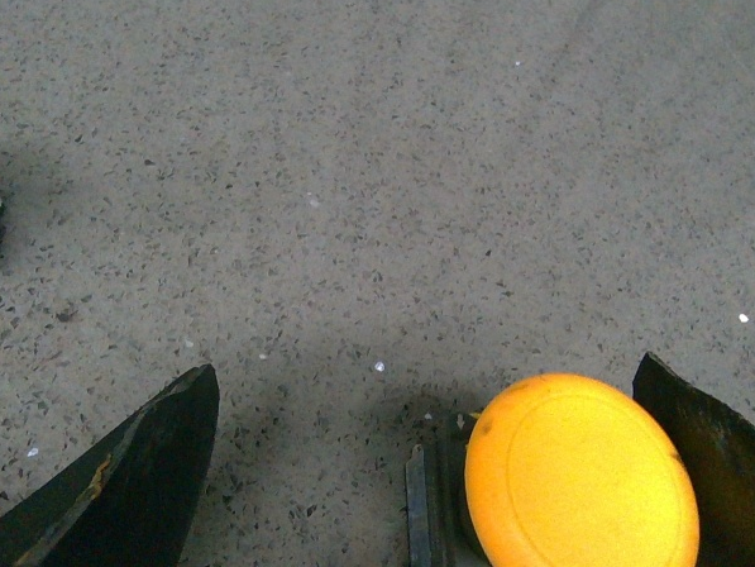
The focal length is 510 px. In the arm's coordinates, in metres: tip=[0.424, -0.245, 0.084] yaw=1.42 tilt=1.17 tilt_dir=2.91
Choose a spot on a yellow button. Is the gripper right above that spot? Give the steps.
Yellow button: at (578, 481)
Where the gripper would land: (360, 457)
Gap right in the picture ≈ 0.018 m
Gap up in the picture ≈ -0.025 m
Picture right, in the arm's axes = (cos(yaw), sin(yaw)) = (cos(1.42), sin(1.42)) = (0.150, 0.989)
Picture up, in the arm's axes = (-sin(yaw), cos(yaw)) = (-0.989, 0.150)
Move = gap right · picture right + gap up · picture up = 0.018 · (0.150, 0.989) + (-0.025) · (-0.989, 0.150) = (0.027, 0.014) m
New position = tip + move = (0.424, -0.245) + (0.027, 0.014) = (0.451, -0.231) m
Length of the move = √(0.027² + 0.014²) = 0.030 m
Lined up (within 0.02 m)? 0.030 ≥ 0.02, so no
